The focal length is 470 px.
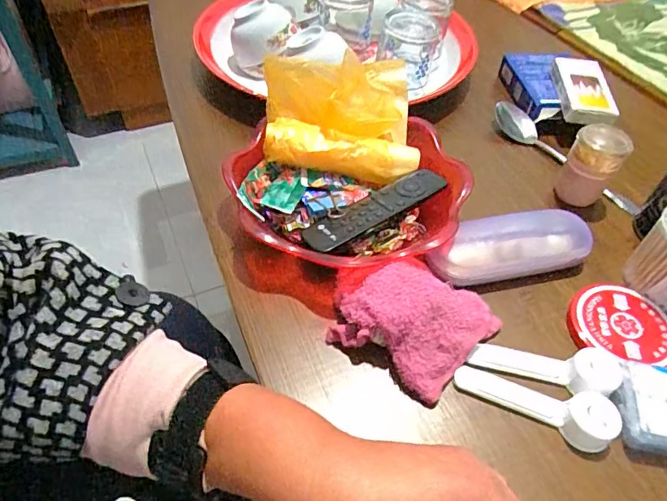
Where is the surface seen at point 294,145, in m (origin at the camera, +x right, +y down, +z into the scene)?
(-0.035, -0.095, 0.432)

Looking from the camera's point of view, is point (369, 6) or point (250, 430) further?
point (369, 6)

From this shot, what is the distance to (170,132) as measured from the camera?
1318mm

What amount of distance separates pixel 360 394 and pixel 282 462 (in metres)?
0.131

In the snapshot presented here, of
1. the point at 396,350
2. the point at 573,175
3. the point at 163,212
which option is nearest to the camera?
the point at 396,350

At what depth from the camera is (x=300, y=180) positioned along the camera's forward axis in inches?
17.40

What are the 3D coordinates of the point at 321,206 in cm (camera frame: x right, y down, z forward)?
(-1.1, -3.9, 42.1)

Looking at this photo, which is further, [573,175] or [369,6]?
[369,6]

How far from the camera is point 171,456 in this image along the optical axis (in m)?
0.254

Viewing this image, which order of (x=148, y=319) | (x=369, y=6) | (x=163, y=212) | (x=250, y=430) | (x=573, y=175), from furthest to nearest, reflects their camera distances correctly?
(x=163, y=212)
(x=369, y=6)
(x=573, y=175)
(x=148, y=319)
(x=250, y=430)

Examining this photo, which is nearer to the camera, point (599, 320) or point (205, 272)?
point (599, 320)

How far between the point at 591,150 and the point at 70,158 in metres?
1.243

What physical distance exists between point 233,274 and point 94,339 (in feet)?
0.478

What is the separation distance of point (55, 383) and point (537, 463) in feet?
1.001

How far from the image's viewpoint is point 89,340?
10.98 inches

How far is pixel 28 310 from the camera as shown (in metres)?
0.278

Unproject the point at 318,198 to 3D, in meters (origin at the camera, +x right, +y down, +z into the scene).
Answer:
(-0.013, -0.047, 0.434)

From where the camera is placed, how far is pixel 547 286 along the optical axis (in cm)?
41.1

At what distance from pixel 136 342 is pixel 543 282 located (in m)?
0.330

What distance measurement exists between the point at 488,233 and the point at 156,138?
1124 millimetres

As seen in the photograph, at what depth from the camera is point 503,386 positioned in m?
0.348

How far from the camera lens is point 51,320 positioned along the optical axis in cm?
27.8

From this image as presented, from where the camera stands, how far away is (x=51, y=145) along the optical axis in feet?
4.087
